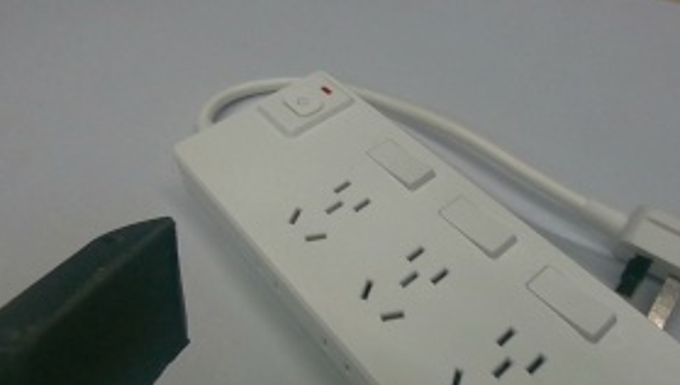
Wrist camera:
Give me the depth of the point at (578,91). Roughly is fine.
Roughly 11 inches from the viewpoint.
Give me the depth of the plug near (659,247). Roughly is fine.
Roughly 7 inches from the viewpoint.
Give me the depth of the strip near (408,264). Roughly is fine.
Roughly 8 inches from the viewpoint.
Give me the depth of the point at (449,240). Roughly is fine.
Roughly 8 inches from the viewpoint.
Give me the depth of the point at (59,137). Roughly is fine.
Roughly 11 inches from the viewpoint.
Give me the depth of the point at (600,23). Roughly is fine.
Roughly 13 inches from the viewpoint.
